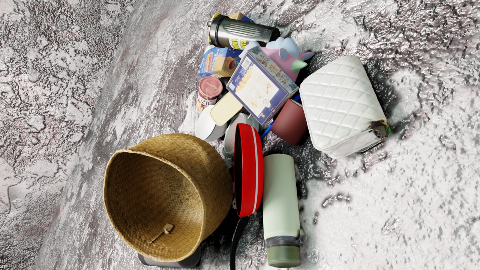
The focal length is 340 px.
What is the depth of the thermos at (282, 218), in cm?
72.7
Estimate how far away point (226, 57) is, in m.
1.121
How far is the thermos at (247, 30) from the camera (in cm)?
100.3
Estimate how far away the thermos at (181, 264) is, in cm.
103.0
